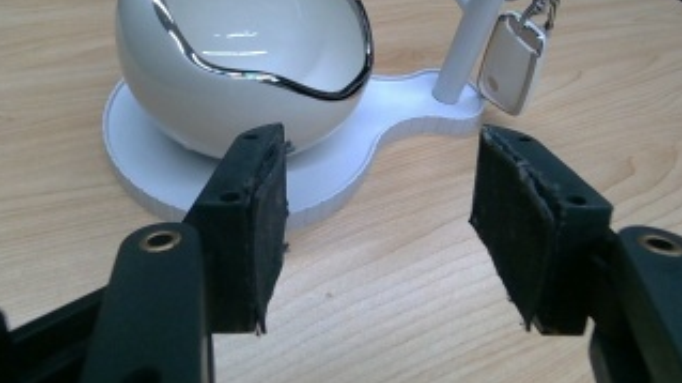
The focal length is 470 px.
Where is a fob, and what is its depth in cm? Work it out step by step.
Position in the image: (516, 48)
Opposite edges: (496, 103), (530, 20)
Size in pixels = sqrt((530 - 496)^2 + (103 - 20)^2) = 90 px
Real size: about 5.8 cm
Depth = focal length * real size / size in pixels = 470 * 5.8 / 90 = 30.3 cm
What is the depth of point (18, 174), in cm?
25.2
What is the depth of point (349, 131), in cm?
29.8
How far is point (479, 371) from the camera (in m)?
0.216
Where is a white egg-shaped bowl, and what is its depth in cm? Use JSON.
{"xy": [244, 35], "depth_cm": 28.9}
